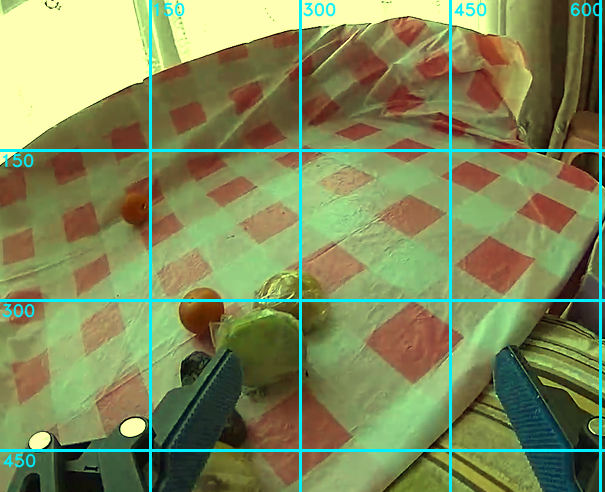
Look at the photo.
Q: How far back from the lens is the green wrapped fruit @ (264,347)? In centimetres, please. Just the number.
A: 23.9
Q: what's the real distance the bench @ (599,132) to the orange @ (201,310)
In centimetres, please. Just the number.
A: 134.6
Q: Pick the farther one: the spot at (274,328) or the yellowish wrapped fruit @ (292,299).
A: yellowish wrapped fruit @ (292,299)
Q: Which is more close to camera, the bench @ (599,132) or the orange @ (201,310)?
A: orange
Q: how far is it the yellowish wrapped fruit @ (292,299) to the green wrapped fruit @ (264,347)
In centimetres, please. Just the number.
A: 5.3
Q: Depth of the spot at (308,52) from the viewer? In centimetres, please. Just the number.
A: 63.3
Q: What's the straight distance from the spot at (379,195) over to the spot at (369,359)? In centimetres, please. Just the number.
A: 21.6
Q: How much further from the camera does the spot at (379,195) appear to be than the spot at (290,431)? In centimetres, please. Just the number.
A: 18.7
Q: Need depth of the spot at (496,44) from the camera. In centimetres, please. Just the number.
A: 43.5
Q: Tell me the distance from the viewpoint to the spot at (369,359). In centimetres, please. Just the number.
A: 25.9
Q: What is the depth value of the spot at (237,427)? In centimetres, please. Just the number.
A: 22.3
